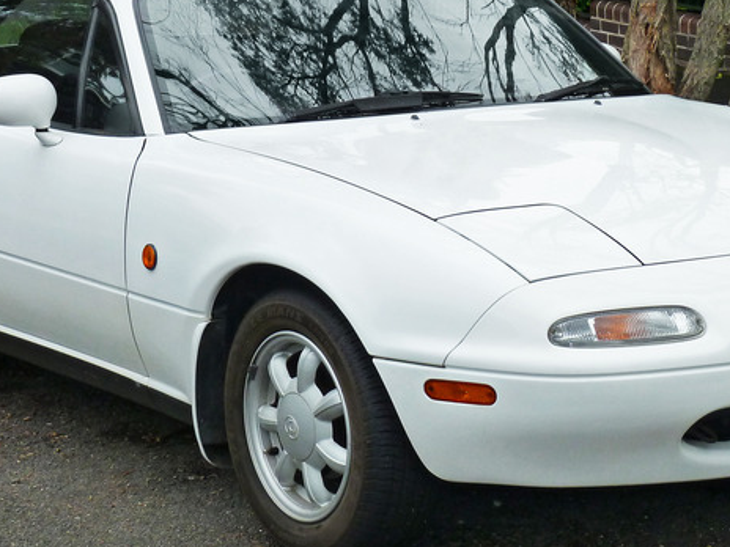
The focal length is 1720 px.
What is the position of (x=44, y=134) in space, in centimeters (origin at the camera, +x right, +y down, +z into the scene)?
(-91, -40, 493)

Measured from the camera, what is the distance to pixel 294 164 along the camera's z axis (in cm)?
433

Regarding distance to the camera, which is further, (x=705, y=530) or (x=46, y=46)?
(x=46, y=46)

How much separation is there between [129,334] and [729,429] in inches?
64.9

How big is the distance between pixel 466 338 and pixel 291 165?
0.83 meters

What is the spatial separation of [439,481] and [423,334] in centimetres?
43

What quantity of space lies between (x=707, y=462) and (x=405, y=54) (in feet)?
5.63

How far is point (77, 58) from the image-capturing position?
5112 mm

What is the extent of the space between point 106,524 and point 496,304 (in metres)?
1.44

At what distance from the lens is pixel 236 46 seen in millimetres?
4878

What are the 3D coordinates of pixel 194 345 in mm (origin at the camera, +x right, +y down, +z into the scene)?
(-436, 183, 4413)

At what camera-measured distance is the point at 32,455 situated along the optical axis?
5205 mm

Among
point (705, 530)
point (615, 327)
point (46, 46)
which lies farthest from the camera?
point (46, 46)

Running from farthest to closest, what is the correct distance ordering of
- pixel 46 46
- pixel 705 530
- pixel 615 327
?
pixel 46 46
pixel 705 530
pixel 615 327

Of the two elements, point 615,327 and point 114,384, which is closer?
point 615,327

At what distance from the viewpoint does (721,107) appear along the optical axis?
5322mm

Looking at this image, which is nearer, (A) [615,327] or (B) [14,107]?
(A) [615,327]

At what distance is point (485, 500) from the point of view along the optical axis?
461 centimetres

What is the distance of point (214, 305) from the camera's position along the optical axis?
4.39m

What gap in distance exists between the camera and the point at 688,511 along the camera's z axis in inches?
177

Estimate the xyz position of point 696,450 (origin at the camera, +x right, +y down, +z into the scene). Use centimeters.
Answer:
(74, 40, 385)

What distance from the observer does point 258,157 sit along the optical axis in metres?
4.41

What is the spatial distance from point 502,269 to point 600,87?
5.64 ft
